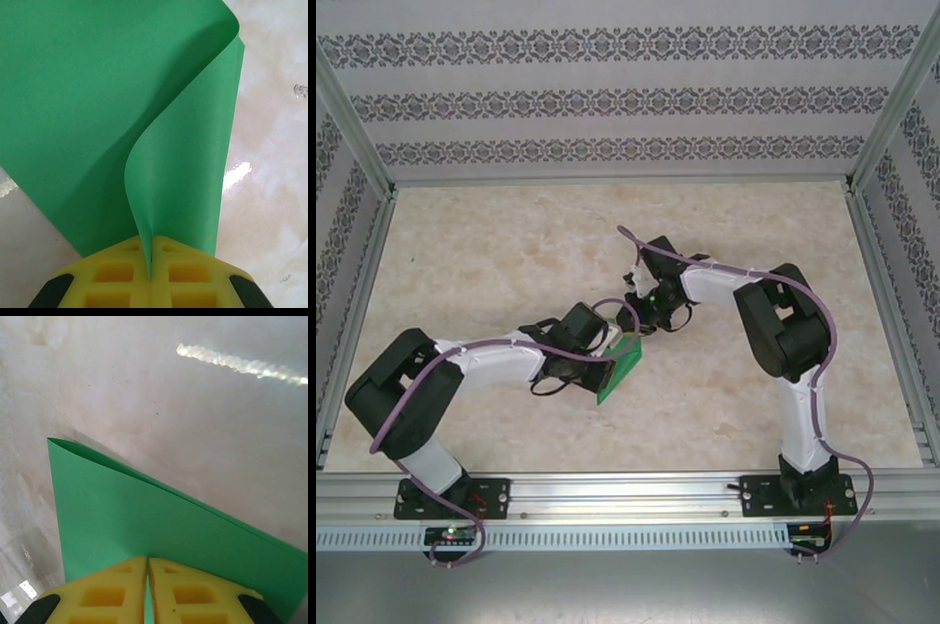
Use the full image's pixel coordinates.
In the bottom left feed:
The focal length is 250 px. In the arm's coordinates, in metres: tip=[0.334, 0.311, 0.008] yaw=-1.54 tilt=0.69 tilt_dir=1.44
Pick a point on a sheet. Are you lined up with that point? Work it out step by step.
Sheet: at (136, 521)
Where the gripper would land if lowered straight down: (151, 567)
Error right in the image ≈ -0.003 m
Error up in the image ≈ 0.020 m
Image right, in the arm's axes = (cos(yaw), sin(yaw)) = (cos(-1.54), sin(-1.54)) = (0.031, -1.000)
Image up, in the arm's axes = (-sin(yaw), cos(yaw)) = (1.000, 0.031)
Move = error right · image right + error up · image up = -0.003 · (0.031, -1.000) + 0.020 · (1.000, 0.031) = (0.020, 0.004) m
Goal = tip + move = (0.334, 0.311) + (0.020, 0.004) = (0.354, 0.315) m
Length of the move = √(0.020² + 0.004²) = 0.02040 m
Lined up (within 0.02 m)? 0.02040 ≥ 0.02, so no
